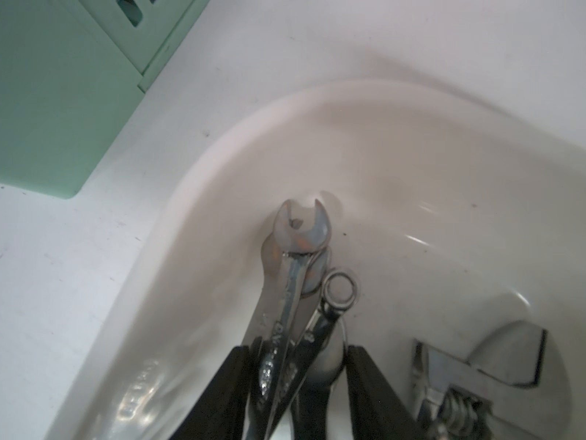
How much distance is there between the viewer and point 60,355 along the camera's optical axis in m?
0.106

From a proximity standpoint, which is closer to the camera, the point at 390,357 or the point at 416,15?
the point at 390,357

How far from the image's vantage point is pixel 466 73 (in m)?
0.125

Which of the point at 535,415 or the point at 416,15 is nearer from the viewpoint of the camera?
the point at 535,415

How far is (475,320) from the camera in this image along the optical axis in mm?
107

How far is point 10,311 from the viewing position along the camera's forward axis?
0.108 meters

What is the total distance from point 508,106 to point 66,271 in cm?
22.3

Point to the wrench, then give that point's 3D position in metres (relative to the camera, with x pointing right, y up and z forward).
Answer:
[301,236], at (0.003, -0.006, 0.094)

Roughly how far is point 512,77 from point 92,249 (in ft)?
0.719

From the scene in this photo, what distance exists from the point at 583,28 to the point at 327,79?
139 mm

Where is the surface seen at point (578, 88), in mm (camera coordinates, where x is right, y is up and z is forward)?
(145, 62, 124)

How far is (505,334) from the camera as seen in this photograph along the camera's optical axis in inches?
4.11

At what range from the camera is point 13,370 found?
105 millimetres

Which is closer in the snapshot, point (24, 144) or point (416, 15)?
point (24, 144)

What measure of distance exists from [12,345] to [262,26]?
18.1 centimetres

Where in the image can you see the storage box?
(210, 153)

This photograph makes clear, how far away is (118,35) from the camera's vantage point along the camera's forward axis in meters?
0.100

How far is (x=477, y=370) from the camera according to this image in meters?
0.097

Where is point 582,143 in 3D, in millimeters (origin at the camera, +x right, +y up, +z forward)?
(141, 35, 120)
